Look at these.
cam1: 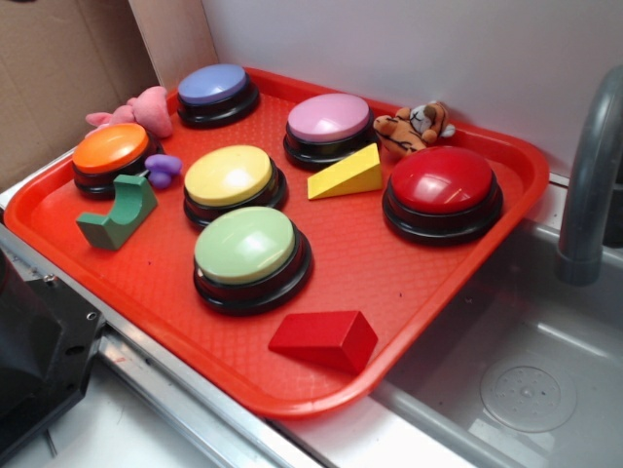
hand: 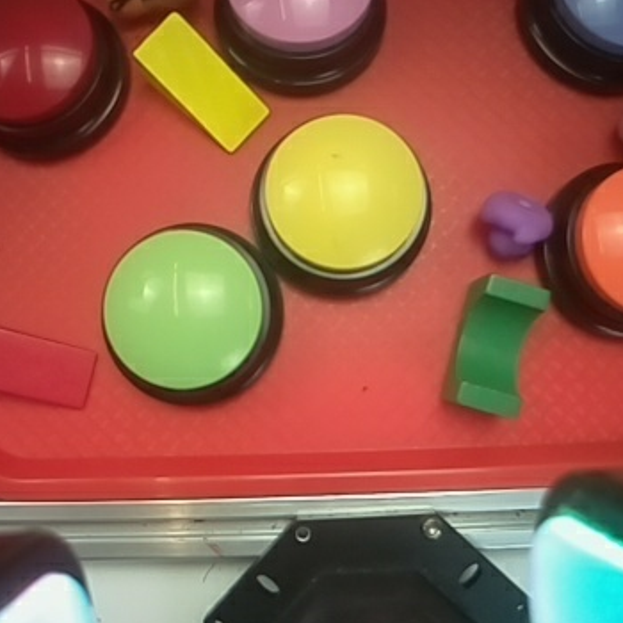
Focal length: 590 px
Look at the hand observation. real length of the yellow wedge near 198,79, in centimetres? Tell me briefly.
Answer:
Estimated 6.6 cm.
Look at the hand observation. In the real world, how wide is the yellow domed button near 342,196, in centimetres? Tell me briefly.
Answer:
About 7.7 cm.
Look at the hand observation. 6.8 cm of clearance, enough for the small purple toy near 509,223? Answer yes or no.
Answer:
Yes
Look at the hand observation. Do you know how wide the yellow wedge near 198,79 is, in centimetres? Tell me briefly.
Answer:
About 3.0 cm.
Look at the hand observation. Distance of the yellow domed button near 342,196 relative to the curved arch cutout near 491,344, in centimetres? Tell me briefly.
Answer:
~9.9 cm
